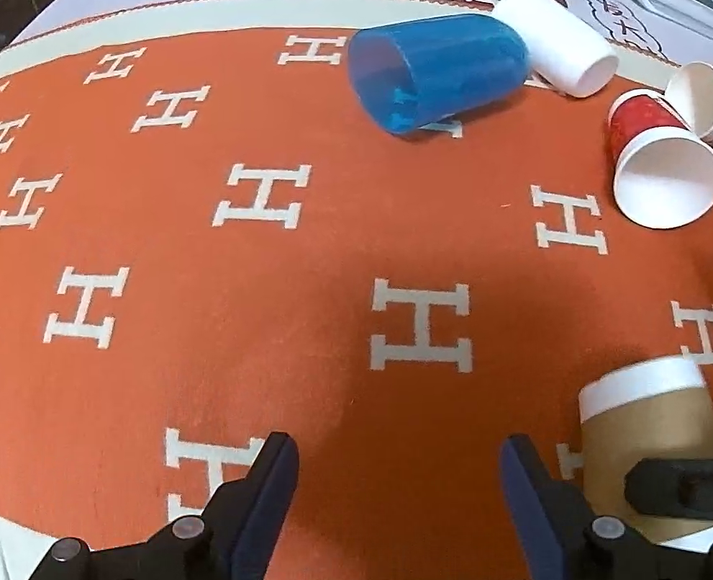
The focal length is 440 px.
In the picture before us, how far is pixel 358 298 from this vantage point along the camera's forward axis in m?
0.21

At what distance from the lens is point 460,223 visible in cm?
23.2

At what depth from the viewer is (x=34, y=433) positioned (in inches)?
6.79

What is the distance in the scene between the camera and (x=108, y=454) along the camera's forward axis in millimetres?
171

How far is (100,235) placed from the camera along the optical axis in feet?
0.74

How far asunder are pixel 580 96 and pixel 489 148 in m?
0.11

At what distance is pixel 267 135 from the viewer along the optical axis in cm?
26.1

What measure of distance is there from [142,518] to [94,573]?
0.11m

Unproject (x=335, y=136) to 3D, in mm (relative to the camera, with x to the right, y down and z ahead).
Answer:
(-14, -94, 261)

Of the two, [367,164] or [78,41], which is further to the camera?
[78,41]

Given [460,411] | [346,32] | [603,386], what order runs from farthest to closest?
[346,32]
[460,411]
[603,386]

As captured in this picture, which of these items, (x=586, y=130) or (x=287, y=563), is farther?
(x=586, y=130)

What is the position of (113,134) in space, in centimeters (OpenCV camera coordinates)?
(-17.3, -11.1, 26.5)

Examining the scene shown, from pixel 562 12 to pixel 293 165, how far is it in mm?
242

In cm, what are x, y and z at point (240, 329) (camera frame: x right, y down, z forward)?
(-5.4, 1.8, 20.2)

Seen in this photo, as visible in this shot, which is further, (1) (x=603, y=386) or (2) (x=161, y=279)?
(2) (x=161, y=279)

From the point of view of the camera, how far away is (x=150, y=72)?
0.979ft

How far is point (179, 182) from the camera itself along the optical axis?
0.24 metres

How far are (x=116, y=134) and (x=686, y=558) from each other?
0.35 m

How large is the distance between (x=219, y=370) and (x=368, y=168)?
0.14 metres

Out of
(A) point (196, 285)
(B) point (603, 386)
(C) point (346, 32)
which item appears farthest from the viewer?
(C) point (346, 32)

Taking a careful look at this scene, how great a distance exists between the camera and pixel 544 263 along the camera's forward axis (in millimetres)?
223

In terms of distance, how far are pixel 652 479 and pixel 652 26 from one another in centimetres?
59.2
